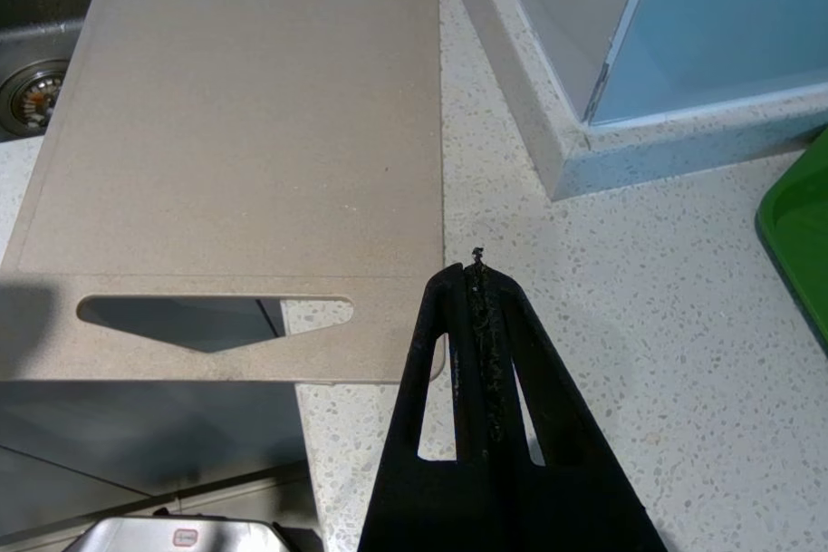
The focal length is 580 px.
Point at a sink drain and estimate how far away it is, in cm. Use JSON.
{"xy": [29, 91], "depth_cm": 67.4}
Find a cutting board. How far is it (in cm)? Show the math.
Location: (238, 172)
Opposite edges: (32, 176), (441, 180)
Apparent span = sqrt((441 - 32)^2 + (180 - 176)^2) = 409 px
Real span: about 24.7 cm
Distance = focal length * real span / apparent span = 580 * 24.7 / 409 = 35.0 cm
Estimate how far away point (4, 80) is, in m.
0.68
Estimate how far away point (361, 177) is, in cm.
34.3
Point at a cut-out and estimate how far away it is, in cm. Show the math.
Location: (210, 324)
Opposite edges: (97, 324), (335, 324)
Apparent span = 335 - 97 = 238 px
Real span: about 13.4 cm
Distance = focal length * real span / apparent span = 580 * 13.4 / 238 = 32.7 cm
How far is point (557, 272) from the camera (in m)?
0.32
